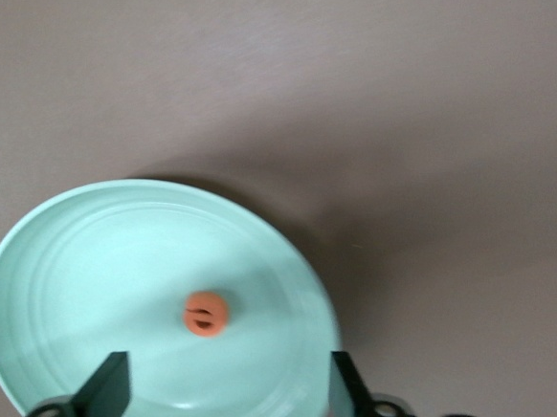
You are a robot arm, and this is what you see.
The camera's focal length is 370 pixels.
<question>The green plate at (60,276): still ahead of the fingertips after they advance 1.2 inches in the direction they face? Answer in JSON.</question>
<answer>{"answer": true}</answer>
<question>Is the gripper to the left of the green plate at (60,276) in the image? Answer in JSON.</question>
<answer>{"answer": false}</answer>
